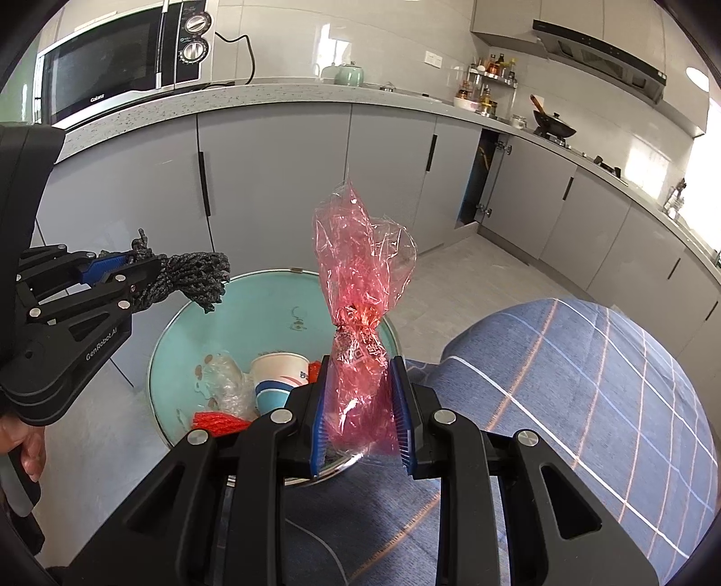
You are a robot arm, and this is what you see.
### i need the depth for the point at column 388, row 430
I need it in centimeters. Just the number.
9.7

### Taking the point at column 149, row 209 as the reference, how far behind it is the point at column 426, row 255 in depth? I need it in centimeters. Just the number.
101.1

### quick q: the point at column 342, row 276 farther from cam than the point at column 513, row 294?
No

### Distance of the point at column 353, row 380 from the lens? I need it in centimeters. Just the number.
10.6

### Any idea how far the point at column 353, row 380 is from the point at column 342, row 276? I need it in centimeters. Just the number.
4.7

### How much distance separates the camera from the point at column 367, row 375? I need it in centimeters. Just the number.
10.8

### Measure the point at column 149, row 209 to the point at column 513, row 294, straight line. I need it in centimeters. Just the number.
152.6

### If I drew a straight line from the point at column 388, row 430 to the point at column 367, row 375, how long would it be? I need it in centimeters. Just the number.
2.3

